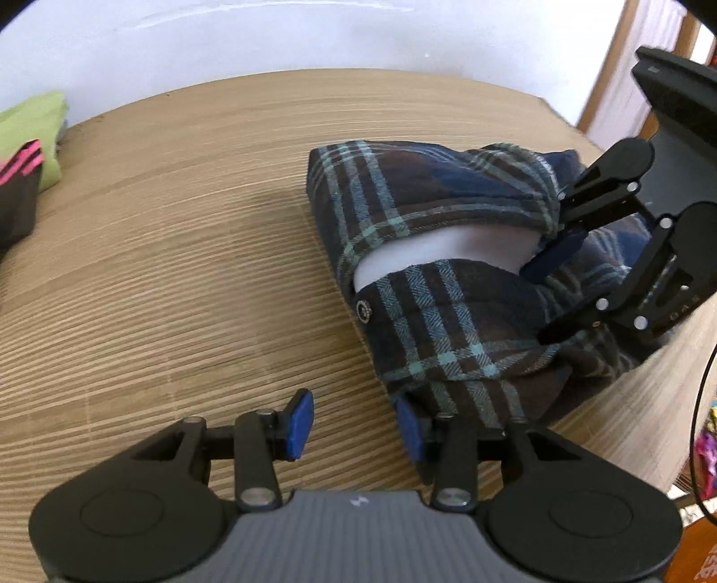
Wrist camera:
Q1. Can you see the plaid shirt? Answer yes or no.
A1. Yes.

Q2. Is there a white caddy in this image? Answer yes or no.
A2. No.

